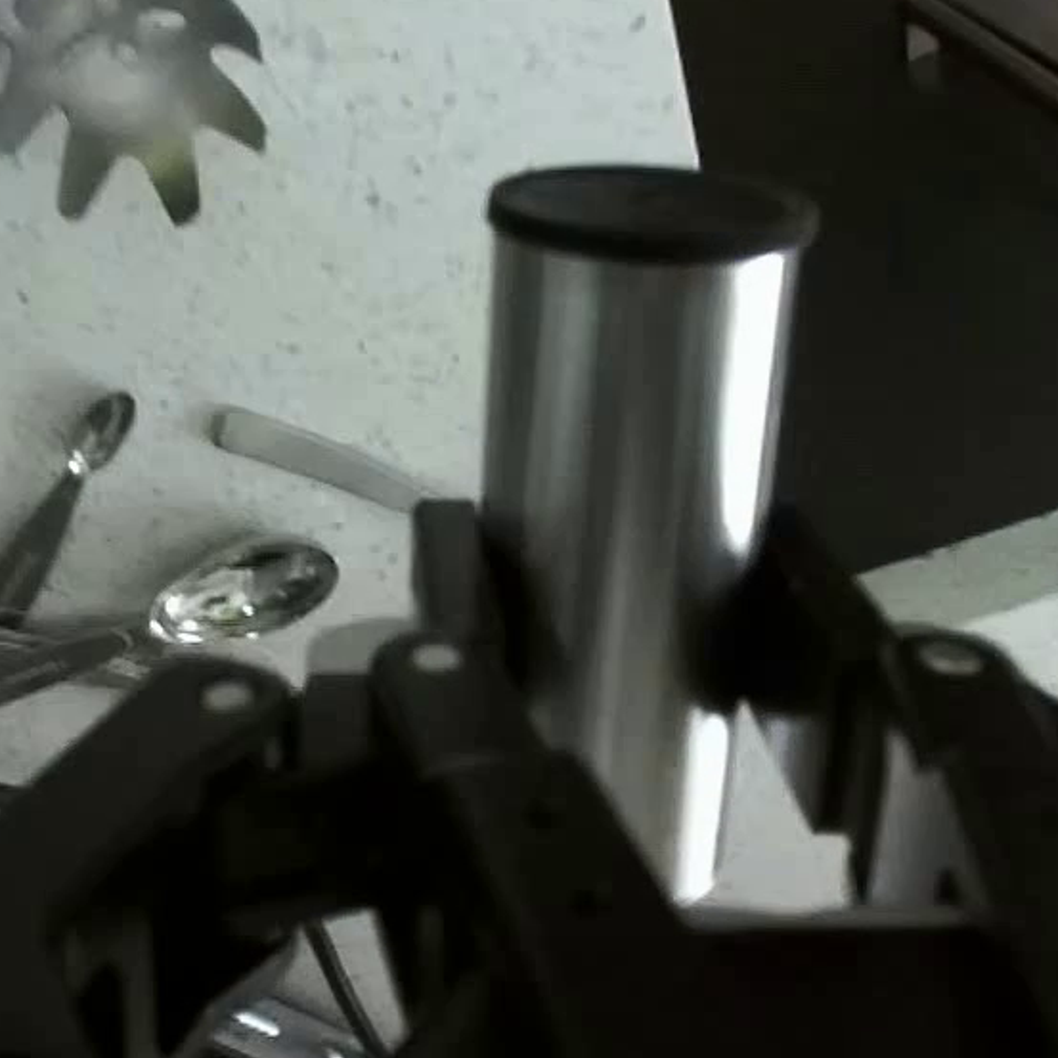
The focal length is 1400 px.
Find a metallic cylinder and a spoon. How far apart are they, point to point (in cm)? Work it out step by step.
Metallic cylinder: pixel (647, 251), depth ≈ 13.7 cm
Spoon: pixel (264, 576), depth ≈ 37.8 cm
Offset across the image ≈ 7.6 cm
Depth offset = 37.8 − 13.7 = 24.1 cm
Straight-line distance = √(offset across the image² + depth offset²) = √(7.6² + 24.1²) = 25.3 cm
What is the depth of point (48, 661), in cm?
38.2
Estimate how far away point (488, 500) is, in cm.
15.7
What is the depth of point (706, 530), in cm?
14.6
